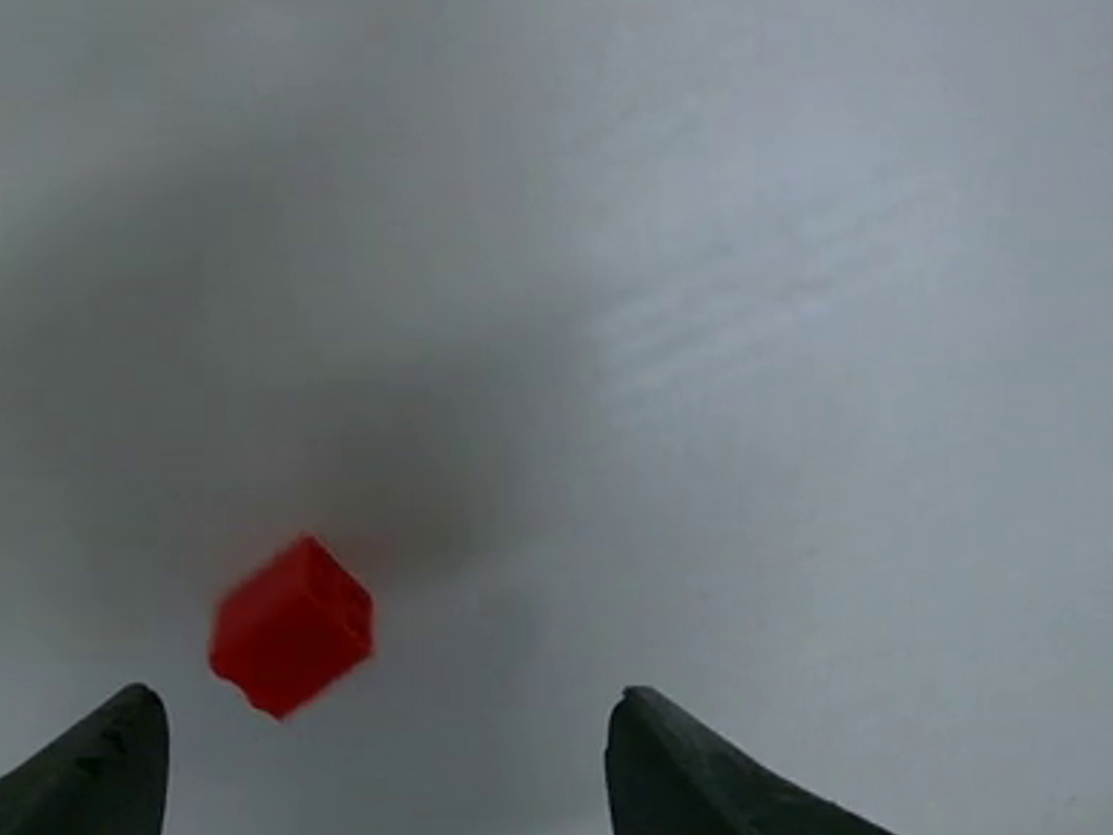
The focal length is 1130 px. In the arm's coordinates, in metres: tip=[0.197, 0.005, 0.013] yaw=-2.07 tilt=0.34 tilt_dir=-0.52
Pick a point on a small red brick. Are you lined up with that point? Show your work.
Small red brick: pixel (294, 626)
Where the gripper would land: (385, 595)
Error right in the image ≈ -0.013 m
Error up in the image ≈ 0.000 m
Image right, in the arm's axes = (cos(yaw), sin(yaw)) = (cos(-2.07), sin(-2.07)) = (-0.479, -0.878)
Image up, in the arm's axes = (-sin(yaw), cos(yaw)) = (0.878, -0.479)
Move = error right × image right + error up × image up = -0.013 × (-0.479, -0.878) + 0.000 × (0.878, -0.479) = (0.006, 0.011) m
New position = tip + move = (0.197, 0.005) + (0.006, 0.011) = (0.203, 0.016) m
Length of the move = √(0.006² + 0.011²) = 0.013 m
Lined up (within 0.02 m)? 0.013 < 0.02, so yes
